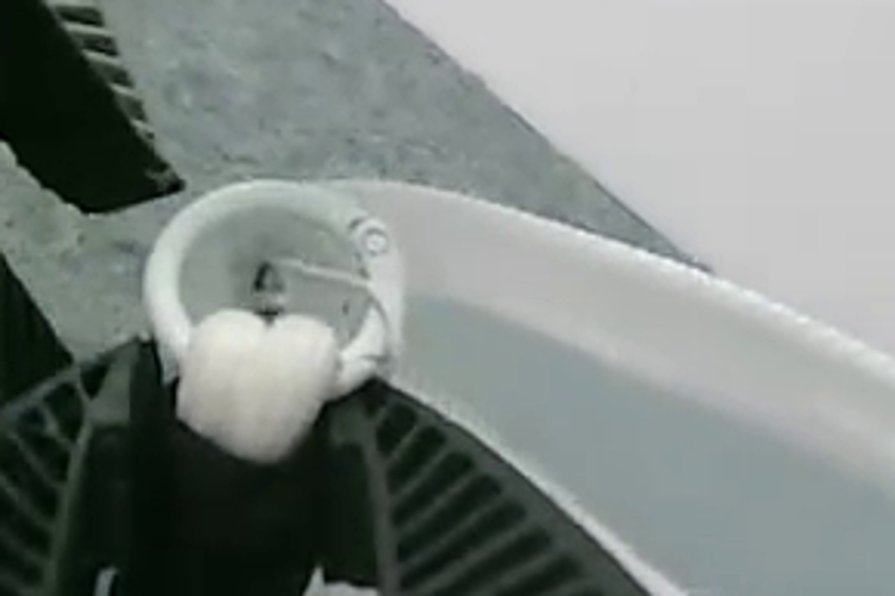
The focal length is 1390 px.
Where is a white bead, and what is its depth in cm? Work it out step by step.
Pixel: (245, 387)
Opposite edges: (205, 433), (310, 316)
Apparent size = sqrt((310 - 205)^2 + (433 - 316)^2) = 157 px
Physical size: about 1.4 cm
Depth = focal length * physical size / apparent size = 1390 * 1.4 / 157 = 12.4 cm
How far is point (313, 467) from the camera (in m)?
0.12
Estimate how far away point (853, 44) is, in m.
0.51
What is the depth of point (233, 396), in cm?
12.0
